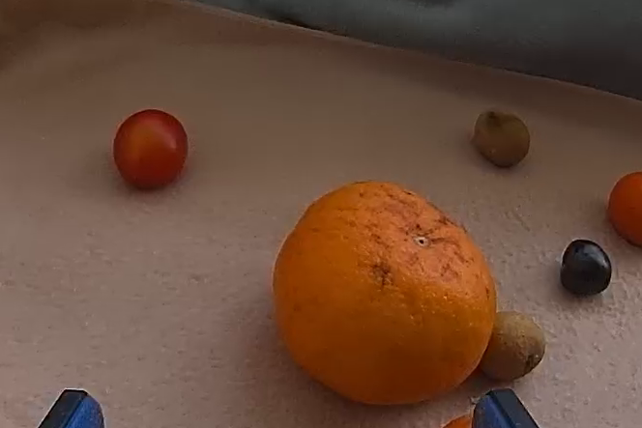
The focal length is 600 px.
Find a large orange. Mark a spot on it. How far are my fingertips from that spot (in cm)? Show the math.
Where the fingertips would meet: at (288, 395), depth ≈ 13.1 cm
Large orange: at (383, 289), depth ≈ 16.0 cm
Ahead = object depth − fingertip depth = 16.0 − 13.1 = 2.9 cm
Right of the fingertips ≈ 2.6 cm
Down from the fingertips ≈ -2.2 cm
Straight-line distance = √(ahead² + right² + down²) = √(2.9² + 2.6² + (-2.2)²) = 4.5 cm
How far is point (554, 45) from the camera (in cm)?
30.2
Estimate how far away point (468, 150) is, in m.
0.291
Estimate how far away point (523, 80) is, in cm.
33.2
